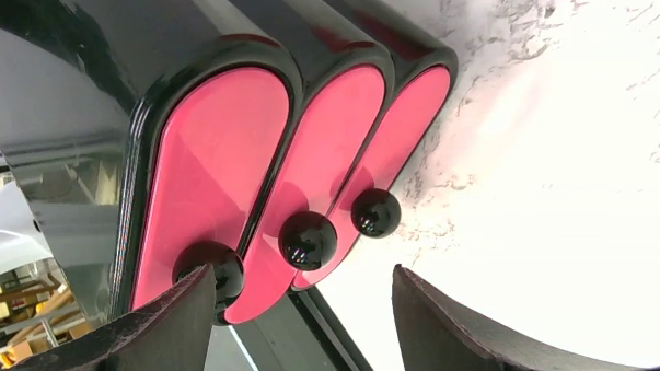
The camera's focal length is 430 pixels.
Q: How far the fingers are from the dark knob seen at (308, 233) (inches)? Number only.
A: 2.5
